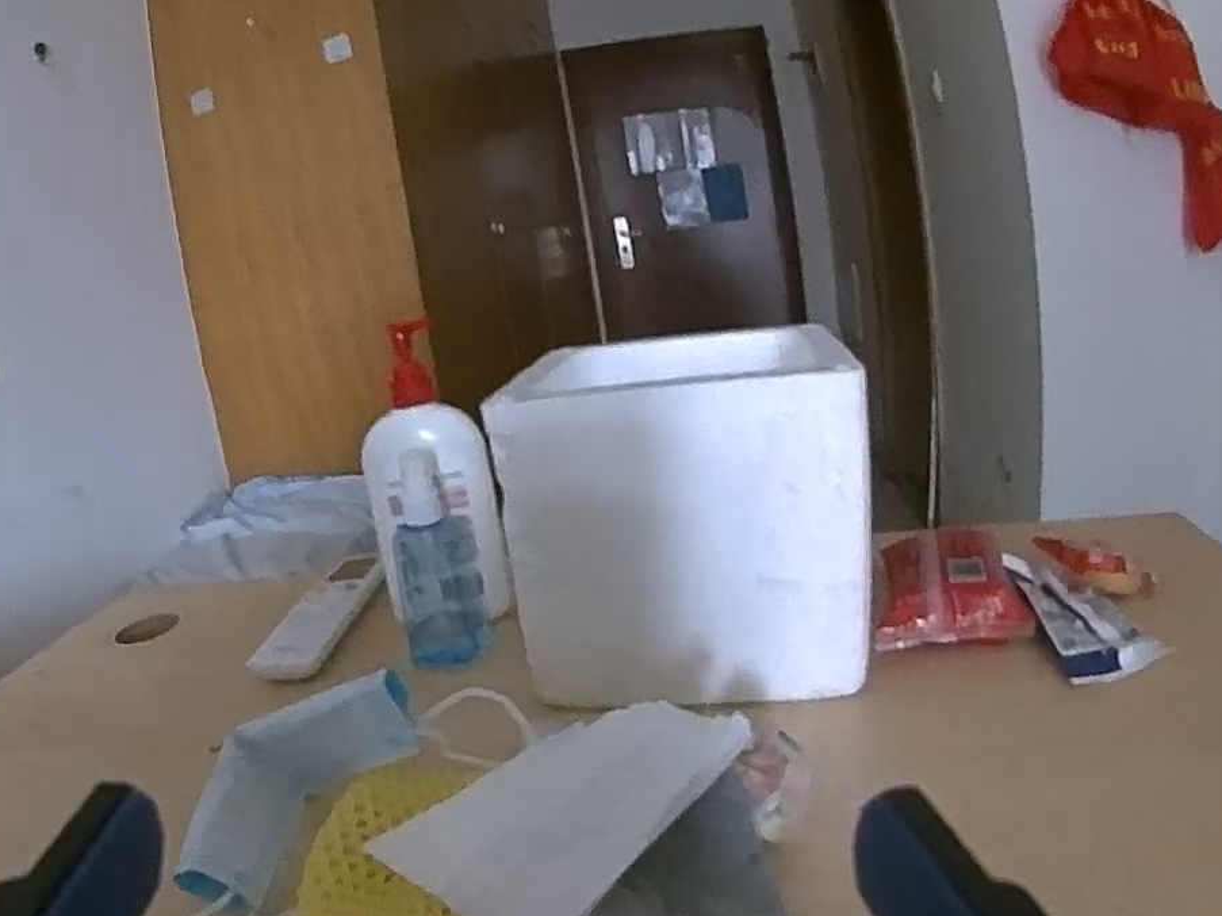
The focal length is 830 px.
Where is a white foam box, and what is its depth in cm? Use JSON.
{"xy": [689, 489], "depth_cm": 36.3}
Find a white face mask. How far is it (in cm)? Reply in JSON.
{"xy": [313, 744], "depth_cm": 36.3}
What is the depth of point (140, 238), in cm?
165.3
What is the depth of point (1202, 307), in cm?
119.1
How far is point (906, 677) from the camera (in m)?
0.388
